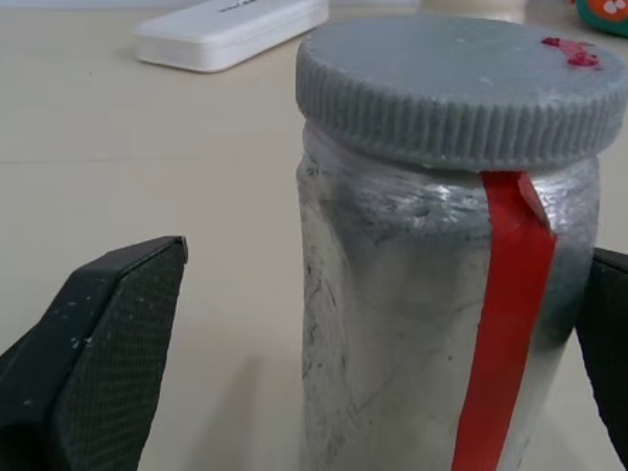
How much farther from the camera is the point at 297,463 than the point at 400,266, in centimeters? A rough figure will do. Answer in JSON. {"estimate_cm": 6}
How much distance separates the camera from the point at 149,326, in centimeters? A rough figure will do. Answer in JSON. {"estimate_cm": 8}
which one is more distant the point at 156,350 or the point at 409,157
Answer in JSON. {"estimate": "point at 156,350"}
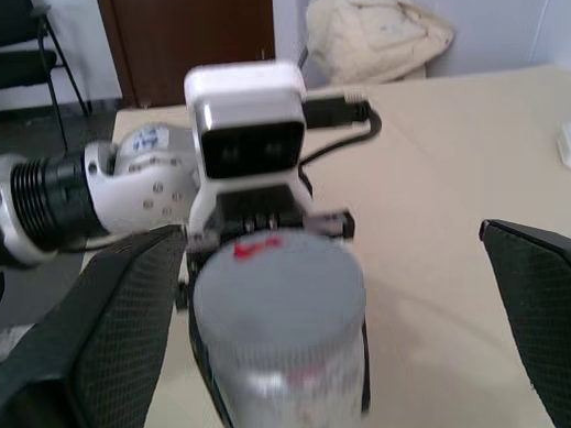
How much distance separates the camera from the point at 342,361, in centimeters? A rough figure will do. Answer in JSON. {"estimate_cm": 11}
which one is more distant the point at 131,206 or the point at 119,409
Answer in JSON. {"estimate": "point at 131,206"}
